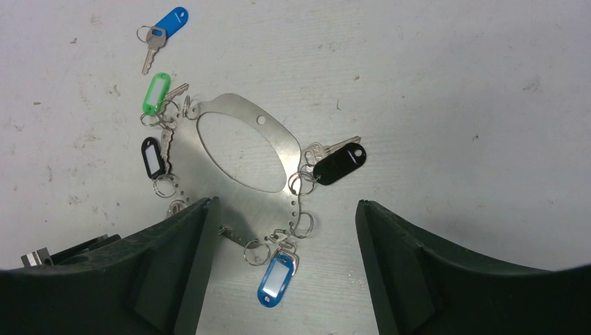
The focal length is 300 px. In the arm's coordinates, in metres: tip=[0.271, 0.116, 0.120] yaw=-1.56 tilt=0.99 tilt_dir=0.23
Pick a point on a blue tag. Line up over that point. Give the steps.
Blue tag: at (276, 280)
Going straight down, the gripper lands at: (330, 198)
Error right in the image ≈ -0.048 m
Error up in the image ≈ -0.072 m
Image right, in the arm's axes = (cos(yaw), sin(yaw)) = (cos(-1.56), sin(-1.56)) = (0.011, -1.000)
Image up, in the arm's axes = (-sin(yaw), cos(yaw)) = (1.000, 0.011)
Move = error right * image right + error up * image up = -0.048 * (0.011, -1.000) + (-0.072) * (1.000, 0.011) = (-0.073, 0.047) m
New position = tip + move = (0.271, 0.116) + (-0.073, 0.047) = (0.198, 0.163) m
Length of the move = sqrt((-0.073)^2 + 0.047^2) = 0.087 m
Lined up to begin with (within 0.02 m)? 0.087 >= 0.02, so no
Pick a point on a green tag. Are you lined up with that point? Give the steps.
Green tag: at (156, 90)
Going straight down, the gripper lands at: (330, 198)
Error right in the image ≈ -0.187 m
Error up in the image ≈ 0.113 m
Image right, in the arm's axes = (cos(yaw), sin(yaw)) = (cos(-1.56), sin(-1.56)) = (0.011, -1.000)
Image up, in the arm's axes = (-sin(yaw), cos(yaw)) = (1.000, 0.011)
Move = error right * image right + error up * image up = -0.187 * (0.011, -1.000) + 0.113 * (1.000, 0.011) = (0.111, 0.188) m
New position = tip + move = (0.271, 0.116) + (0.111, 0.188) = (0.382, 0.304) m
Length of the move = sqrt(0.111^2 + 0.188^2) = 0.218 m
Lined up (within 0.02 m)? 0.218 >= 0.02, so no
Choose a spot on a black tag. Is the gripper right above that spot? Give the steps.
Black tag: at (150, 156)
Going straight down, the gripper lands at: (330, 198)
Error right in the image ≈ -0.190 m
Error up in the image ≈ 0.041 m
Image right, in the arm's axes = (cos(yaw), sin(yaw)) = (cos(-1.56), sin(-1.56)) = (0.011, -1.000)
Image up, in the arm's axes = (-sin(yaw), cos(yaw)) = (1.000, 0.011)
Move = error right * image right + error up * image up = -0.190 * (0.011, -1.000) + 0.041 * (1.000, 0.011) = (0.039, 0.190) m
New position = tip + move = (0.271, 0.116) + (0.039, 0.190) = (0.310, 0.306) m
Length of the move = sqrt(0.039^2 + 0.190^2) = 0.194 m
Lined up (within 0.02 m)? 0.194 >= 0.02, so no
